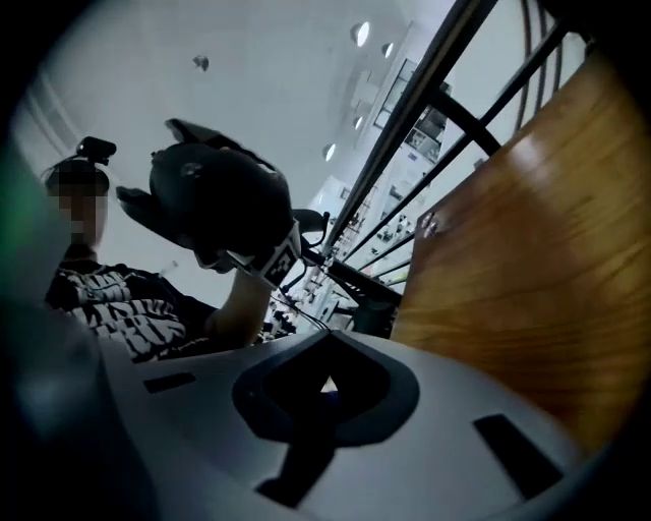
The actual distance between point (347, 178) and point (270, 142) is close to 401 cm.
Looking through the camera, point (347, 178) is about 637 cm away.
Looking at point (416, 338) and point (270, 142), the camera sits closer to point (416, 338).
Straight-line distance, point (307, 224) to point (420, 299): 39 cm.
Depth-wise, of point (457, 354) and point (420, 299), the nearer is point (457, 354).
